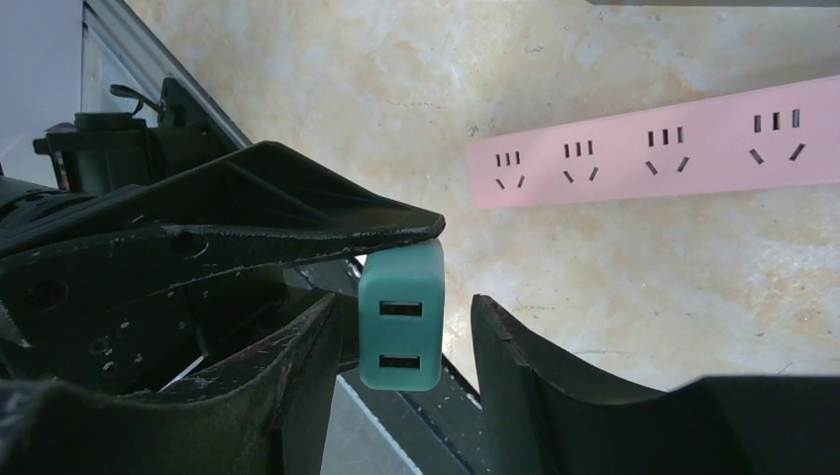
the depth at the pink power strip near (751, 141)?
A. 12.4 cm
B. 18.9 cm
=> B.
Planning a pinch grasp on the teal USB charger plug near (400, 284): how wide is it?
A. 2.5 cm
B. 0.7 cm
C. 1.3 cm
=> A.
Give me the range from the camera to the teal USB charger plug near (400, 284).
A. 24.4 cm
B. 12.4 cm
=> B.
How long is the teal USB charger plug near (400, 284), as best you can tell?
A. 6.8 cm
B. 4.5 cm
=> B.
